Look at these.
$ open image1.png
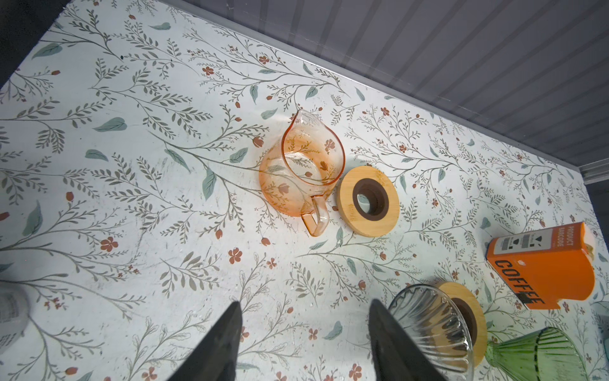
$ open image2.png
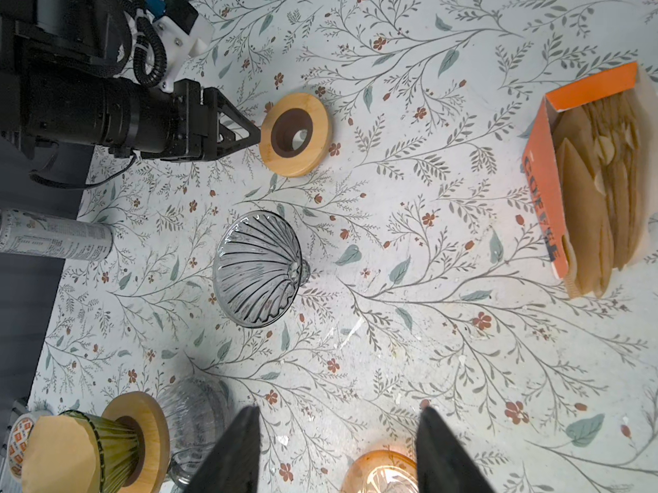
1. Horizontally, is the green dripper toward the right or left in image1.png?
right
